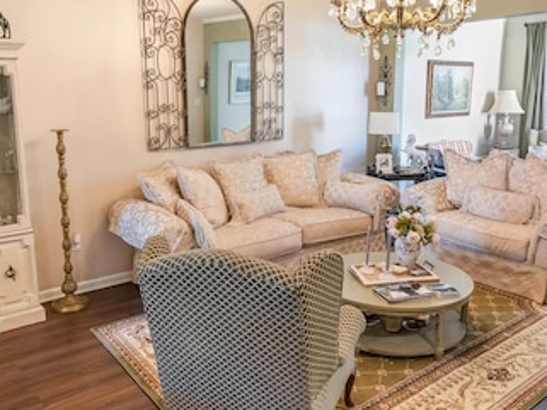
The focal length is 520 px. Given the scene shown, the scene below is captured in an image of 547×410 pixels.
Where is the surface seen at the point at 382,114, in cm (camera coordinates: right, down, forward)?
(116, -97, 559)

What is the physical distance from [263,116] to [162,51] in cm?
121

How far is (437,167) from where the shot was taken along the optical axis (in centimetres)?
605

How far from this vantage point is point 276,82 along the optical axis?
5.14 metres

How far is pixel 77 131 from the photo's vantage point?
399 cm

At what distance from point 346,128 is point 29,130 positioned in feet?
11.1

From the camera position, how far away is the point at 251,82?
16.2 ft

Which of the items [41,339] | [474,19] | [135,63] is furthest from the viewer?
[474,19]

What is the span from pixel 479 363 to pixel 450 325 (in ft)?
1.27

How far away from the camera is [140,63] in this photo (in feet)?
13.8

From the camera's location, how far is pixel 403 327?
345 centimetres

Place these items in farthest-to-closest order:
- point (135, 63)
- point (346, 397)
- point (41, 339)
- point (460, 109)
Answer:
1. point (460, 109)
2. point (135, 63)
3. point (41, 339)
4. point (346, 397)

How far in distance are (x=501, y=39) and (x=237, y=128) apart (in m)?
5.03

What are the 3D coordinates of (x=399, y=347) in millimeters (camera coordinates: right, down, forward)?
(761, 864, 3207)

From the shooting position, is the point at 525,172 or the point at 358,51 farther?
the point at 358,51

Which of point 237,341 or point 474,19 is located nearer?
point 237,341

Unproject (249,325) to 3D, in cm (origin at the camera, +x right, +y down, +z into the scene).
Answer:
(-8, 40, 175)

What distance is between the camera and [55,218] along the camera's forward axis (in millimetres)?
3965

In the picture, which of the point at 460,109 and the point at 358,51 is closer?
the point at 358,51

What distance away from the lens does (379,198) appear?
4.71 metres

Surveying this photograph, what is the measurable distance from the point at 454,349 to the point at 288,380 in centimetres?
182

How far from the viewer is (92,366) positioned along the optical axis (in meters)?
3.09

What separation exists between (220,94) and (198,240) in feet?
5.31
